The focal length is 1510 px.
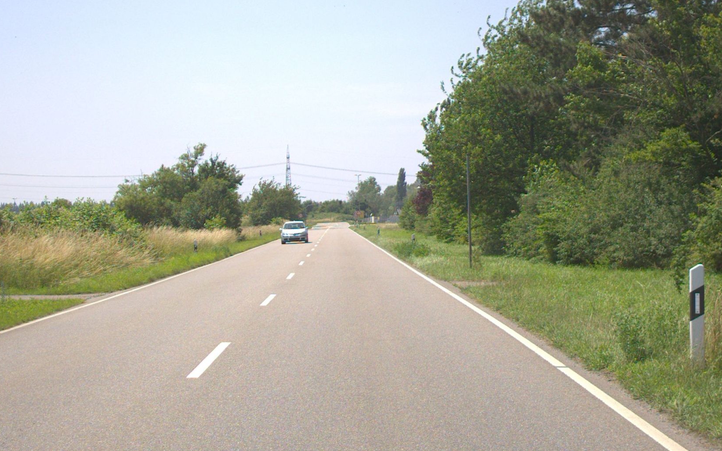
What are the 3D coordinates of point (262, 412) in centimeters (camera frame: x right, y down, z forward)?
(-76, 143, 1158)

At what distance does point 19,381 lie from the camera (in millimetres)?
14418

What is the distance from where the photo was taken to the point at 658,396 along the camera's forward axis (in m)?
12.1

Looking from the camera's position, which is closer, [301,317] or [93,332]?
[93,332]

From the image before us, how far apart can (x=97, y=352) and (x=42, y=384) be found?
316 centimetres

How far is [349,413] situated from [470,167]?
166ft

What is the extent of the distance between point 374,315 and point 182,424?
39.7ft

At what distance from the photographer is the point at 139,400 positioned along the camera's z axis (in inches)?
489

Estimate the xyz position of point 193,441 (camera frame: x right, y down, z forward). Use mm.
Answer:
(-1127, 1444, 10116)

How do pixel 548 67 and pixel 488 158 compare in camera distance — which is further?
pixel 548 67

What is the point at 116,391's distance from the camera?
13.2 m

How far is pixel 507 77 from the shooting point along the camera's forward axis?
6188 cm

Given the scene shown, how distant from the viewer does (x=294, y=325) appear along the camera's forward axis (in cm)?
2095

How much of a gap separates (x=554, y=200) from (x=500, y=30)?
1734 centimetres

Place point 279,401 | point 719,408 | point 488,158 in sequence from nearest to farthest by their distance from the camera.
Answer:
point 719,408
point 279,401
point 488,158

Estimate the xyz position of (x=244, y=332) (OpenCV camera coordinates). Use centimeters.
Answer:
(-154, 140, 1979)

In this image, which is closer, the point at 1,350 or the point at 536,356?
the point at 536,356

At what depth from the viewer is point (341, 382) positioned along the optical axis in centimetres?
1383

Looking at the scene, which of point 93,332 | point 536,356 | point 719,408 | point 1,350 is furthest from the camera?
point 93,332

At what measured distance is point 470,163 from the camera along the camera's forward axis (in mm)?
63060

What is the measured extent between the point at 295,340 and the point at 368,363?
2.97 meters

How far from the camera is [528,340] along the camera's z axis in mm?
18267

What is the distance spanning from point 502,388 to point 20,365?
570 cm
